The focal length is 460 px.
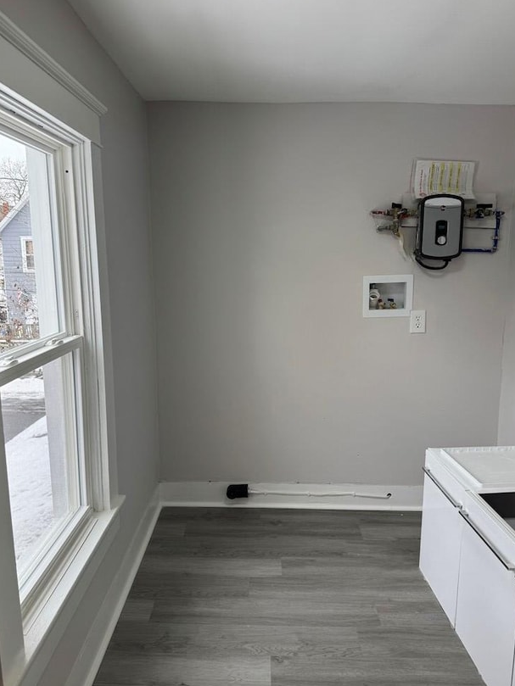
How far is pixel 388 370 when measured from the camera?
9.06 feet

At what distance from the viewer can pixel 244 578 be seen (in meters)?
2.25

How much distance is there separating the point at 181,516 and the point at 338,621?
1132 mm

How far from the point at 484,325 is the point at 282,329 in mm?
1187

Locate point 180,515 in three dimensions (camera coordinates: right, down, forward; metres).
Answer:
(-0.47, 1.04, 2.80)

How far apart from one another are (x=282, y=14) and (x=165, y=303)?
158 centimetres

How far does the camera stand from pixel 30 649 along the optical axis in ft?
4.02

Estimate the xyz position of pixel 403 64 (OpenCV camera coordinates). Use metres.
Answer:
(0.64, -1.22, 2.01)

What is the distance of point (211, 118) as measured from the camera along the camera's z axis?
2543 mm

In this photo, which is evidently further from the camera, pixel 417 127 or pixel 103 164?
pixel 417 127

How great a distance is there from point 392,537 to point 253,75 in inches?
98.1

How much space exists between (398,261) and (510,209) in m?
0.69

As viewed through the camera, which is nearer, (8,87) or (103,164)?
(8,87)

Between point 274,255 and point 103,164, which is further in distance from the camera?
point 274,255

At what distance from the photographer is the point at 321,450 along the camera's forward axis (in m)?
2.85

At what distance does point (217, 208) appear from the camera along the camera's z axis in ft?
8.63

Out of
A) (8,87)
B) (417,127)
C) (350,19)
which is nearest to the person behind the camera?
(8,87)

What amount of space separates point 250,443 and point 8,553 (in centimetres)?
182

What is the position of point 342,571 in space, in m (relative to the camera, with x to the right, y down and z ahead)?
(0.42, 1.13, 2.31)

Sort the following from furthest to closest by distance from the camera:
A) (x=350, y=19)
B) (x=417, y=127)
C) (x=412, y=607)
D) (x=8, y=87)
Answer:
(x=417, y=127), (x=412, y=607), (x=350, y=19), (x=8, y=87)

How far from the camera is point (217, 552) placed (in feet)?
8.04

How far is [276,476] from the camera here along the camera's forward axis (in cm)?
289

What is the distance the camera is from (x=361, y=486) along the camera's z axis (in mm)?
2883
